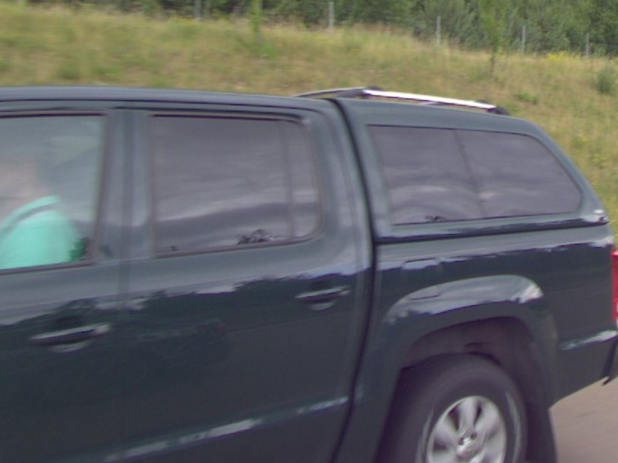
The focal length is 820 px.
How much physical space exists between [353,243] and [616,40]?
48.3 m

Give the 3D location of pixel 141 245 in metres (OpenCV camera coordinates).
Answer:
(-0.53, 0.04, 2.82)

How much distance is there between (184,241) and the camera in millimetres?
2637

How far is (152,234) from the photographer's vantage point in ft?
9.03

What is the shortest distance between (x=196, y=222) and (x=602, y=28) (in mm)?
48452

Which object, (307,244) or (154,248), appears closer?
(154,248)

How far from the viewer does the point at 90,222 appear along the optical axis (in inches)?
103

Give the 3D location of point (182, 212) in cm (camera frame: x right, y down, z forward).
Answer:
(-41, -7, 282)

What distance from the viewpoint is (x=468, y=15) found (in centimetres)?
4034

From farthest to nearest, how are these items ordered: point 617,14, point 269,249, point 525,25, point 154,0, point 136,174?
point 617,14
point 525,25
point 154,0
point 269,249
point 136,174

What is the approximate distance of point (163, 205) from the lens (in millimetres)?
2810

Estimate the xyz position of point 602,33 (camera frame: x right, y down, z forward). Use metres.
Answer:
(17.36, -11.33, 45.76)

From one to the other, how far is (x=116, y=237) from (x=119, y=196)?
389mm

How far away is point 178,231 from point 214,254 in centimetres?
21

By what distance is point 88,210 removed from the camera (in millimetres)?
2680

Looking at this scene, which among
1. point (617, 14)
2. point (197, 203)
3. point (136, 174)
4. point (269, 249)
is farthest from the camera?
point (617, 14)

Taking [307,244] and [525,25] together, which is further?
[525,25]

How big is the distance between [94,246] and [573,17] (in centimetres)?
4660

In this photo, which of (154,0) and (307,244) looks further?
(154,0)

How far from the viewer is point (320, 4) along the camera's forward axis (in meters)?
34.1

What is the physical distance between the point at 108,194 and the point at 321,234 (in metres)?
0.76

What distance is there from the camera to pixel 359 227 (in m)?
3.13

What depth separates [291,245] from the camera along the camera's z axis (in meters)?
3.07
